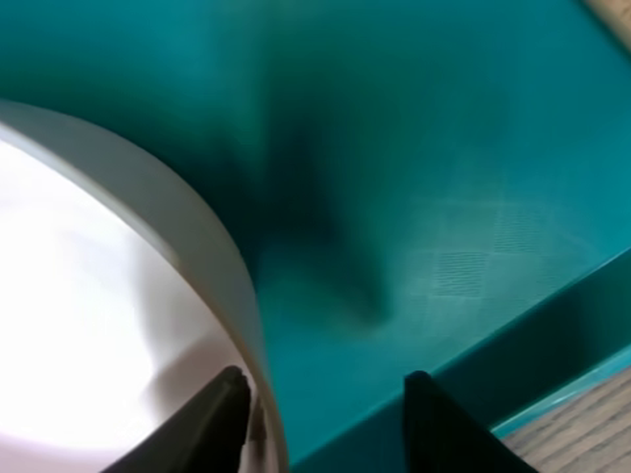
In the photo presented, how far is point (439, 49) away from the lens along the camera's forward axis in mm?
86

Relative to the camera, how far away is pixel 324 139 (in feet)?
0.31

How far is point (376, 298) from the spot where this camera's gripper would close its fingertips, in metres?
0.03

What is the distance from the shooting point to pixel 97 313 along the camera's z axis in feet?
0.36

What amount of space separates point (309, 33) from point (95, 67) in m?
0.04

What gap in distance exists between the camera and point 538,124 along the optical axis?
0.298 feet

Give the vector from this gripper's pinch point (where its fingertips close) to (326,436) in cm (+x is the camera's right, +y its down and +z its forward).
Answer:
(0.2, 2.6, 3.1)

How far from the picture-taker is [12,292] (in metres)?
0.11

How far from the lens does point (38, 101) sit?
9.3 cm

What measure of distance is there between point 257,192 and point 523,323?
0.07 metres

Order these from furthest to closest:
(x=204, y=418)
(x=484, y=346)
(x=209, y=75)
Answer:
(x=484, y=346)
(x=209, y=75)
(x=204, y=418)

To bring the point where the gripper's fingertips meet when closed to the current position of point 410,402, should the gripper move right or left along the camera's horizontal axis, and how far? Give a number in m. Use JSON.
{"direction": "right", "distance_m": 0.018}

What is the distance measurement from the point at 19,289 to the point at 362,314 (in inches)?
3.43

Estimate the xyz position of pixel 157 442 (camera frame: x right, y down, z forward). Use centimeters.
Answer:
(-2.3, 3.0, 6.2)

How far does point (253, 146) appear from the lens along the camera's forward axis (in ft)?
0.31

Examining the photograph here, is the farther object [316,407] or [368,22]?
[316,407]

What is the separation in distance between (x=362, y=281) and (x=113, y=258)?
6.1 cm

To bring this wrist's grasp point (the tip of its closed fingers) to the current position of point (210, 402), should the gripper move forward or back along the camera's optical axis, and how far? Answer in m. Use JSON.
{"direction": "back", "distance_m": 0.020}

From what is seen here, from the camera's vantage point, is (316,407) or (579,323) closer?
(579,323)

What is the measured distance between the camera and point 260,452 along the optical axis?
3.60 inches

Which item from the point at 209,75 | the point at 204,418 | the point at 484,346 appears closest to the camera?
the point at 204,418

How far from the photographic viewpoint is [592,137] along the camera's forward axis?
91 millimetres

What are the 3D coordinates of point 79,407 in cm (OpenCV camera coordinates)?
(-6.7, 4.9, 12.3)

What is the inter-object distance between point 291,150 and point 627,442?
0.13m

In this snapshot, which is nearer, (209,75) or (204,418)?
(204,418)

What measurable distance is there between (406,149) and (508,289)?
45 mm

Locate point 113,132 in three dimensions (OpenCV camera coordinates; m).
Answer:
(-0.045, -0.023, 0.095)
